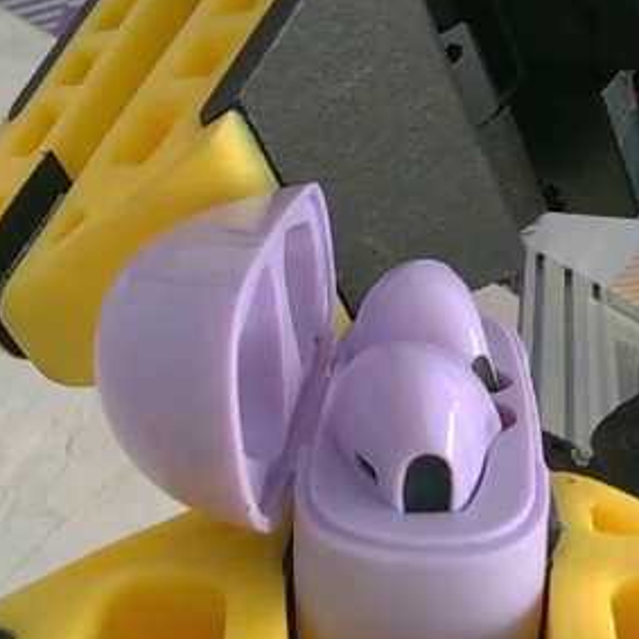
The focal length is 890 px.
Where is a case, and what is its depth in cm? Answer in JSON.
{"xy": [416, 581], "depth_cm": 6.0}
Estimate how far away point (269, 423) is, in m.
0.073
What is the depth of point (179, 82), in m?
0.110
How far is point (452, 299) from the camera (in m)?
0.077
